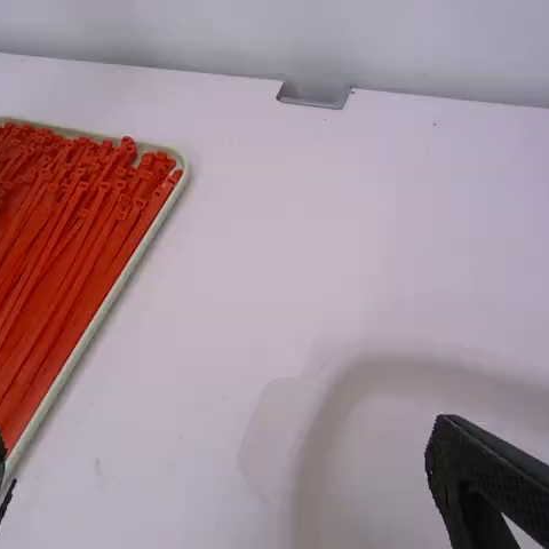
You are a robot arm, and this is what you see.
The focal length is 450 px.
how far forward must the claw go to be level with the tray at pixel (114,292)
A: 0.35 metres
B: 0.22 metres
-> B
Left or right of the claw is the tray at pixel (114,292)?
A: right
B: left
-> B
